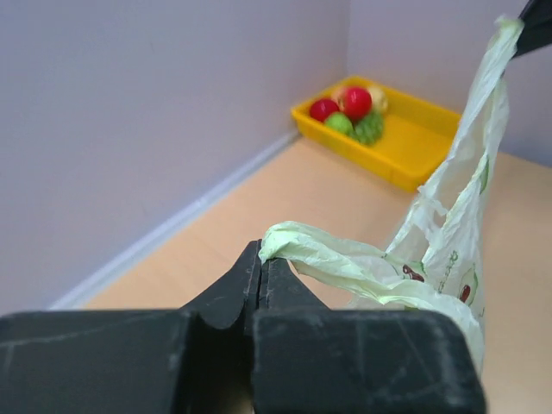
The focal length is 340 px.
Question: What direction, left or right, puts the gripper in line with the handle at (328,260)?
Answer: right

